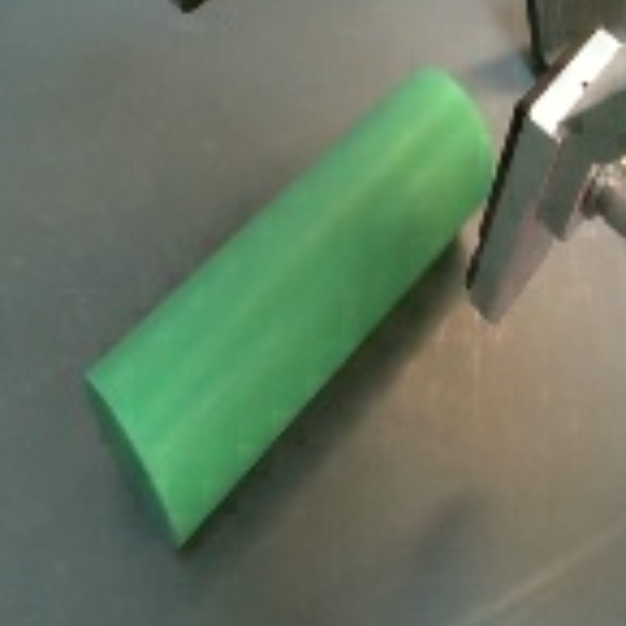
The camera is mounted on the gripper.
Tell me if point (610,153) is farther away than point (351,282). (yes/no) no
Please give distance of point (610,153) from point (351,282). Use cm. 5.8 cm
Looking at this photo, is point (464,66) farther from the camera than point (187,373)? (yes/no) yes
